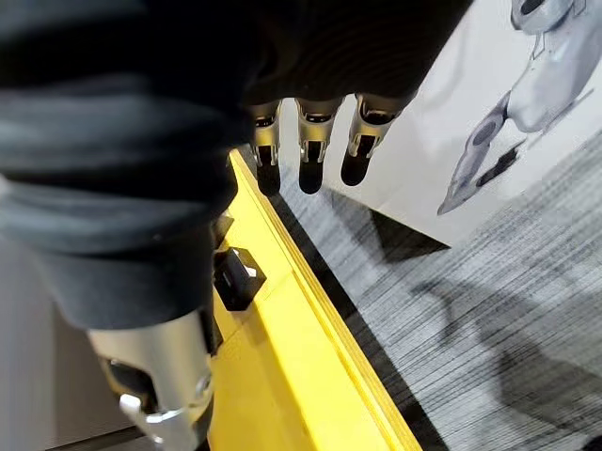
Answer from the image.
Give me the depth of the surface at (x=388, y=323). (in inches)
~24.4in
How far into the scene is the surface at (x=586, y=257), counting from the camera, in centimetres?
~42.0cm
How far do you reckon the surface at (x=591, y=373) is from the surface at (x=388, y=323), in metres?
~0.316m
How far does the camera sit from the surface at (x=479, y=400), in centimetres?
~49.7cm
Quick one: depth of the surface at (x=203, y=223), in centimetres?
~5.9cm
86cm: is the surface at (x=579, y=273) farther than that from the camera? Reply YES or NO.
NO
